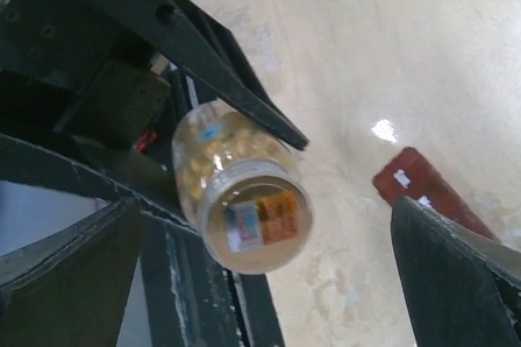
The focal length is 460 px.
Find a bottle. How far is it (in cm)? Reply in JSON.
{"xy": [242, 196], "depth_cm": 16.5}
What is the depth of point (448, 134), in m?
0.33
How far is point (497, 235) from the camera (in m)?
0.29
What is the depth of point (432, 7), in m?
0.36
